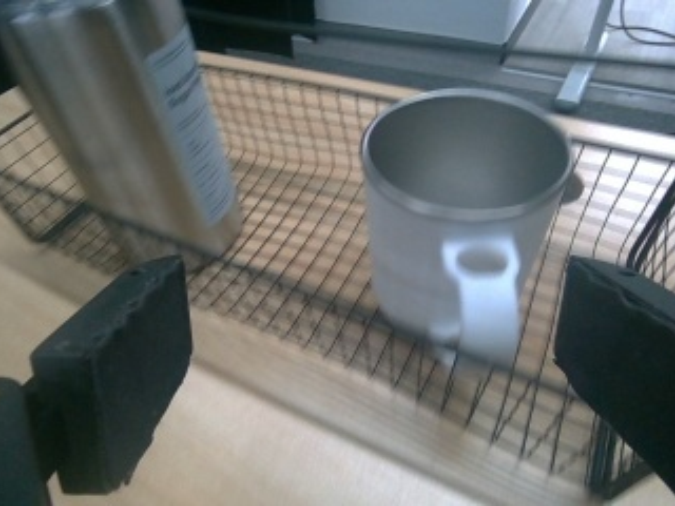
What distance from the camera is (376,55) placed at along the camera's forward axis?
1739mm

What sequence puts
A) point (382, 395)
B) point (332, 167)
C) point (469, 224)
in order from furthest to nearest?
point (332, 167) → point (382, 395) → point (469, 224)

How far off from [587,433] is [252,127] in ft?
1.086

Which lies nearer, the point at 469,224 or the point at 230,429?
the point at 469,224

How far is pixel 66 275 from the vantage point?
307 mm

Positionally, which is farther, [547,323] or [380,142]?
[547,323]

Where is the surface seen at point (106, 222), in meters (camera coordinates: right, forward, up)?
(-0.139, 0.273, 0.018)

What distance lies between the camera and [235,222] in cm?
30.4

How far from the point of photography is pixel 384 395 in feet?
0.758

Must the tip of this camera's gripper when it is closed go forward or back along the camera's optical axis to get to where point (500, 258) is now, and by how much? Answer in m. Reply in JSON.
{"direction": "forward", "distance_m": 0.059}

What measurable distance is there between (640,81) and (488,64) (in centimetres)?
48.7

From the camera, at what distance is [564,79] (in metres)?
1.519

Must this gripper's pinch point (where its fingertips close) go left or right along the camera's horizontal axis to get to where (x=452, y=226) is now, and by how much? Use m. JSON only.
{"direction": "right", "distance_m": 0.035}

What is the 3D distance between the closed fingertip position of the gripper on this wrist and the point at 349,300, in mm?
160

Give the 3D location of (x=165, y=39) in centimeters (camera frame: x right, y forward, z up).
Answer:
(-8.0, 21.1, 9.9)

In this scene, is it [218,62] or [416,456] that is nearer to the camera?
[416,456]

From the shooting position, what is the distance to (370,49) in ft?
5.827

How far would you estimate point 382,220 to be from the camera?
0.192 metres

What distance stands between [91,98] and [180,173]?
5.5 centimetres

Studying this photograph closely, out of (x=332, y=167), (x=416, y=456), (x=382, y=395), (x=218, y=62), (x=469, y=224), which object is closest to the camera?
(x=469, y=224)

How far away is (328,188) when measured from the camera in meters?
0.337

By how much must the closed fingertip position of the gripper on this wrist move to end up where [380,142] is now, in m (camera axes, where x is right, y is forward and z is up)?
(0.013, 0.101, 0.058)

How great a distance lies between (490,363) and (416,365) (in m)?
0.081

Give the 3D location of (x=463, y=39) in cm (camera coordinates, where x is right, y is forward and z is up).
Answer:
(45.4, 165.4, 77.4)

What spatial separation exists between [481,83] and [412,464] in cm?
156.6

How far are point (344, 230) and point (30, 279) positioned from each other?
21.6cm

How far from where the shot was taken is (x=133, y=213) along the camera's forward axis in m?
0.257
